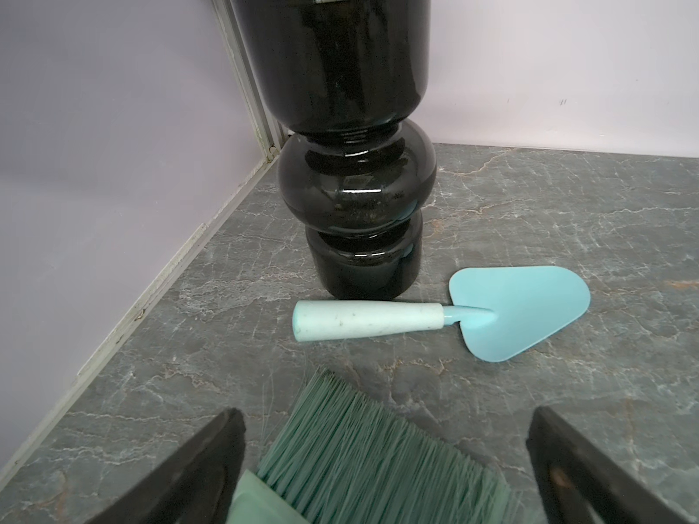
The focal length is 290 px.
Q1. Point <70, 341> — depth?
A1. I'd say 247 mm.

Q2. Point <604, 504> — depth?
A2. I'd say 58 mm.

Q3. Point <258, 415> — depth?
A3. I'd say 191 mm.

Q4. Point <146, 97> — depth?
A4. I'd say 291 mm.

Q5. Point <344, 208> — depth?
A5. I'd say 174 mm.

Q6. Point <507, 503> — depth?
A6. I'd say 144 mm.

